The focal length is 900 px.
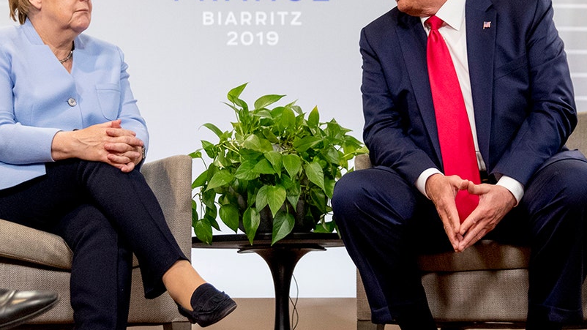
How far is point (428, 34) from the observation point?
2.40 meters

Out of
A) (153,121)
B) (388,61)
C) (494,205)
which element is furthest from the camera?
(153,121)

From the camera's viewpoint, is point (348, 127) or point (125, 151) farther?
point (348, 127)

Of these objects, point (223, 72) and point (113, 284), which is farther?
point (223, 72)

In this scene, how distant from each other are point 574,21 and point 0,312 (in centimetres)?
299

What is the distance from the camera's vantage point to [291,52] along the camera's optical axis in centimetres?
385

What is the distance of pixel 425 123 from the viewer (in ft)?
7.49

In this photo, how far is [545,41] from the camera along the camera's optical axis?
2.32 m

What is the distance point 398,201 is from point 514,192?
0.26 meters

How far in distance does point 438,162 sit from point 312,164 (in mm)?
450

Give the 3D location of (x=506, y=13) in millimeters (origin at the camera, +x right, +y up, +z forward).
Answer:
(559, 398, 2367)

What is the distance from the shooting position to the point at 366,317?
232 cm

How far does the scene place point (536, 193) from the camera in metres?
2.05

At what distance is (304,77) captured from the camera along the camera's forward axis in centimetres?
384

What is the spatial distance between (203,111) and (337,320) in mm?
1187

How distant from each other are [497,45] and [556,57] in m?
0.15

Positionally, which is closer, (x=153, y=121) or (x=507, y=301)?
(x=507, y=301)

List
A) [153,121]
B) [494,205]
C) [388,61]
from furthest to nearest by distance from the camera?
[153,121], [388,61], [494,205]

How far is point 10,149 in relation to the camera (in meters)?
2.21

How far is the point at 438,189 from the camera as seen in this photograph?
2.06m

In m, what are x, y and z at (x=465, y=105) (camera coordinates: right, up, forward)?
(0.44, 0.15, 2.29)

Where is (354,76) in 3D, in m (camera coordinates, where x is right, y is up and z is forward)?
(0.26, 0.38, 3.86)

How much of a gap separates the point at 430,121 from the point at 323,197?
1.54 feet
